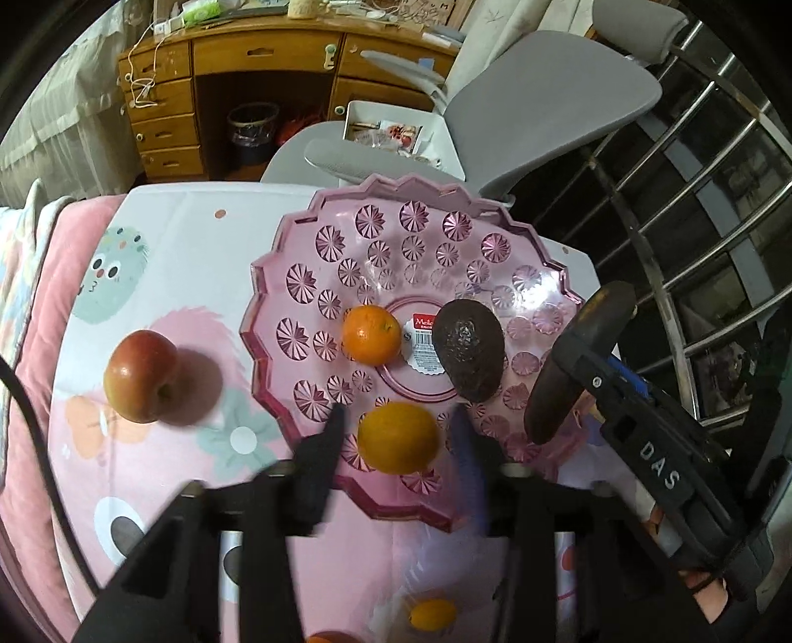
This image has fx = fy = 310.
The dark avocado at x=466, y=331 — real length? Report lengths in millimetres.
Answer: 80 mm
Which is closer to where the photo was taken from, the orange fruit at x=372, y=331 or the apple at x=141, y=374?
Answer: the apple
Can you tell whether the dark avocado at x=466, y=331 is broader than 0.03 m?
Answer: yep
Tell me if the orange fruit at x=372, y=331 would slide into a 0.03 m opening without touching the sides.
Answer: nope
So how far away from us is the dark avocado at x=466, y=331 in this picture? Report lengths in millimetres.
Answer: 220 mm
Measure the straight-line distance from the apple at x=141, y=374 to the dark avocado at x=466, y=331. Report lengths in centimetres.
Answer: 22.7 cm
